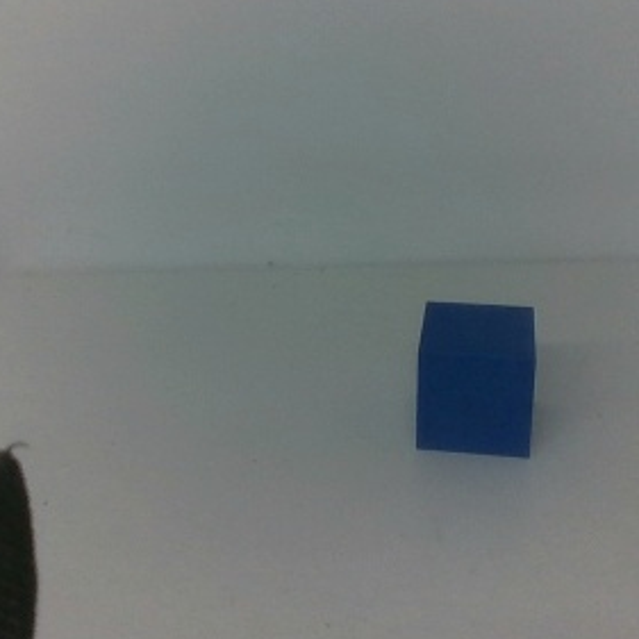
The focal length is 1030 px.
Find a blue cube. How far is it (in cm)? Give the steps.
Location: (476, 346)
Endpoints: (472, 451), (480, 306)
Apparent size = √((480 - 472)² + (451 - 306)²) = 145 px
Real size ≈ 6.7 cm
Depth = focal length × real size / apparent size = 1030 × 6.7 / 145 = 47.6 cm
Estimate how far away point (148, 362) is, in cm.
54.7
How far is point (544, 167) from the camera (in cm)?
61.4
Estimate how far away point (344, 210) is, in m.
0.63
